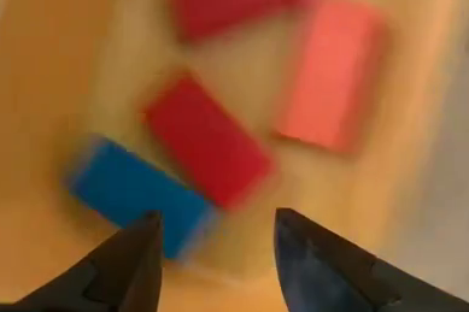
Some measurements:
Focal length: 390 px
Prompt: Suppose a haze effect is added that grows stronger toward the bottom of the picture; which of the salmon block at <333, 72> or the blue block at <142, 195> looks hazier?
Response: The blue block.

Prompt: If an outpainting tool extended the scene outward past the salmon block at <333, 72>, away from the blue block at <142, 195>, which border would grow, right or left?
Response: Right.

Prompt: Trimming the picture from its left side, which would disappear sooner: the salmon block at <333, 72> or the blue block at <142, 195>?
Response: The blue block.

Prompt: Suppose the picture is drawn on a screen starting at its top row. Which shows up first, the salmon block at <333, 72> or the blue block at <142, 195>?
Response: The salmon block.

